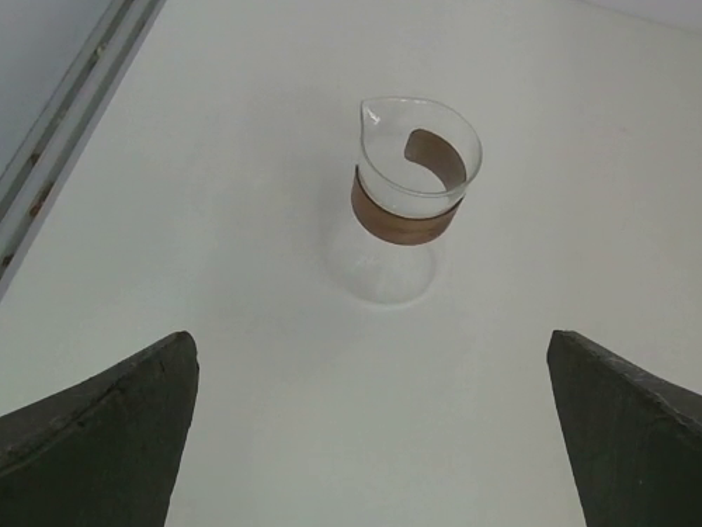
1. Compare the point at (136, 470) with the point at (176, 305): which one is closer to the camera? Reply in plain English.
Of the point at (136, 470) and the point at (176, 305), the lower depth value goes to the point at (136, 470).
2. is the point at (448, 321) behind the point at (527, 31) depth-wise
no
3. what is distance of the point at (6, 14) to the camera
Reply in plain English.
The point at (6, 14) appears at a camera distance of 46.3 centimeters.
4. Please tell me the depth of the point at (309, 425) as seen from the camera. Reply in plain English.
The photo places the point at (309, 425) at a depth of 39.5 centimeters.
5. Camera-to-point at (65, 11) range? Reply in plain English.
Seen from the camera, the point at (65, 11) lies at a depth of 53.5 centimeters.
